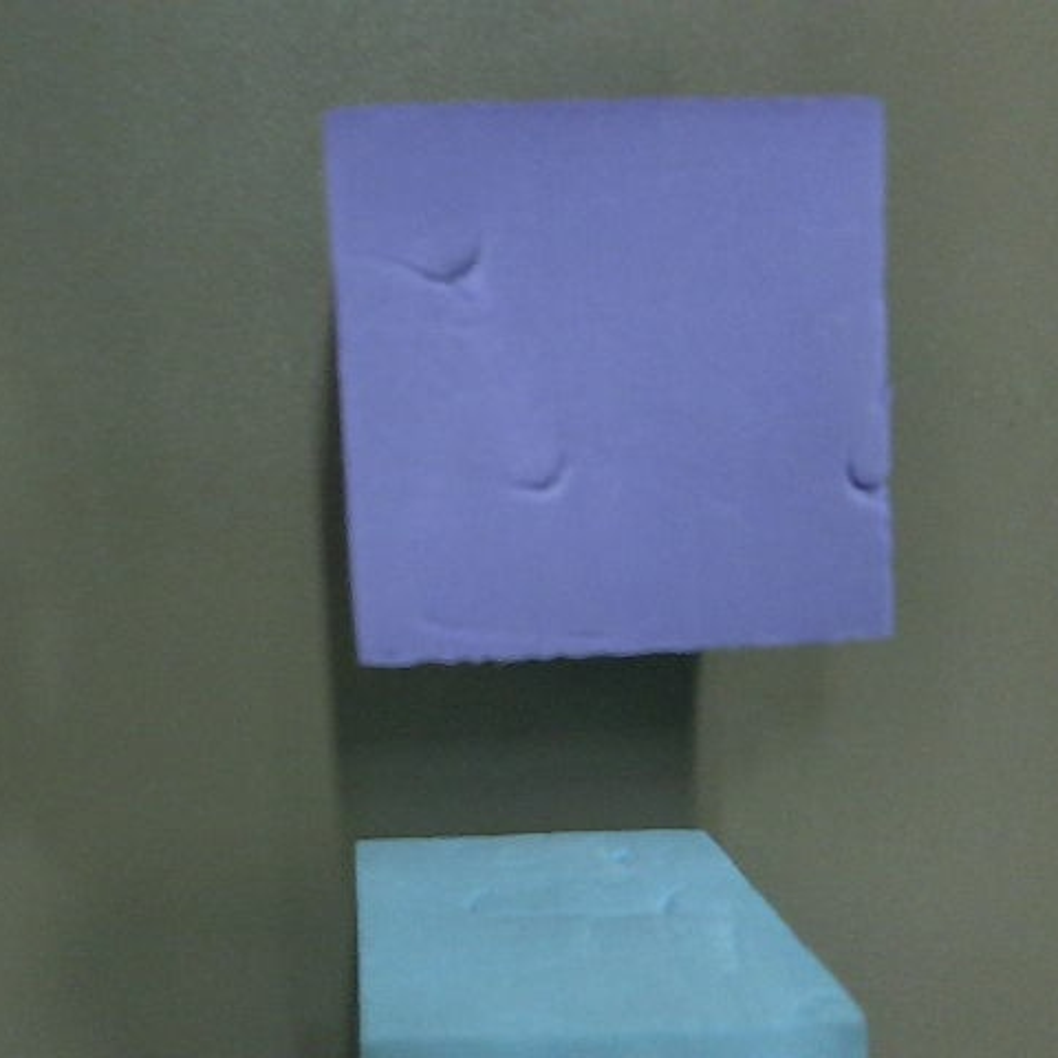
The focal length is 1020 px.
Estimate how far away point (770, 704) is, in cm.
17.9
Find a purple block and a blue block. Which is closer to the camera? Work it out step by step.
Purple block: at (613, 307), depth ≈ 11.1 cm
Blue block: at (530, 946), depth ≈ 13.9 cm
Compare the depths: 11.1 < 13.9
Closer to the camera: purple block
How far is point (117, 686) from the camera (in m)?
0.172
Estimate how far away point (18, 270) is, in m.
0.164
